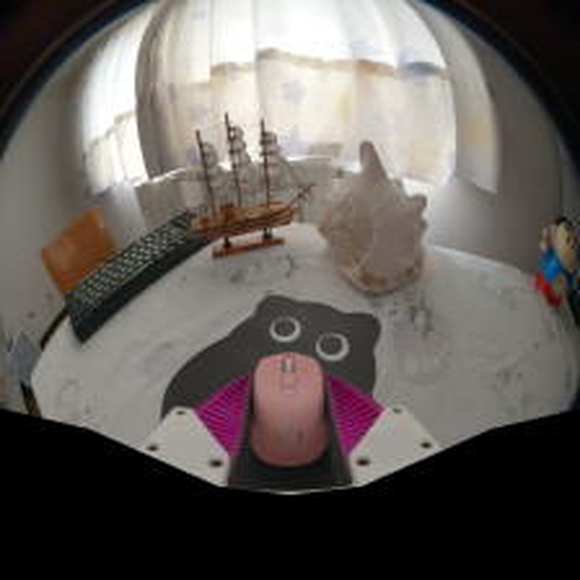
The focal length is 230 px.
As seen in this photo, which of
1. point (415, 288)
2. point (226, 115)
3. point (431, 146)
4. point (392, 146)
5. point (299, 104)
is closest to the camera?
point (226, 115)

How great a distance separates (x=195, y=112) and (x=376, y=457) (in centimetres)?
88.0

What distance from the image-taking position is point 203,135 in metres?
0.59

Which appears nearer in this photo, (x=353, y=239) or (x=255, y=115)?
(x=353, y=239)

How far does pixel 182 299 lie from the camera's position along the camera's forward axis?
1.009ft

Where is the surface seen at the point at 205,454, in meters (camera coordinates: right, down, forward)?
(-0.032, 0.062, 0.063)

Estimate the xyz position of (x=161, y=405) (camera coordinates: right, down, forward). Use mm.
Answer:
(-134, 121, 184)

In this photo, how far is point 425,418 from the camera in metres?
0.16

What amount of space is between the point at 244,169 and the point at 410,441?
36.7cm

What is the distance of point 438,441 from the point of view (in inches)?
5.50

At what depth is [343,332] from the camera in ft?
0.83

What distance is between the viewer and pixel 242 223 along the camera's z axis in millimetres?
352

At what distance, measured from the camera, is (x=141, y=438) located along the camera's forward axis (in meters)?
0.15

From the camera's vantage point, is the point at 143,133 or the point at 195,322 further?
the point at 143,133

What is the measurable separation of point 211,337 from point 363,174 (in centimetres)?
29.8

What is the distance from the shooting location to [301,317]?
27.4cm

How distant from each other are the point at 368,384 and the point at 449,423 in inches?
4.11

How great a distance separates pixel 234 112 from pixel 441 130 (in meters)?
0.53

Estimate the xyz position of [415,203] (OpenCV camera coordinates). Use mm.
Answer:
(150, -103, 228)

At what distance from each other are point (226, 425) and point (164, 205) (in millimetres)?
853

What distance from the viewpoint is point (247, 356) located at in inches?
9.16

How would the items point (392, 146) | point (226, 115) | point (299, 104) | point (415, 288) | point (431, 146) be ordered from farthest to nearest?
1. point (299, 104)
2. point (392, 146)
3. point (431, 146)
4. point (415, 288)
5. point (226, 115)

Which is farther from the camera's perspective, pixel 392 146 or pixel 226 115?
pixel 392 146
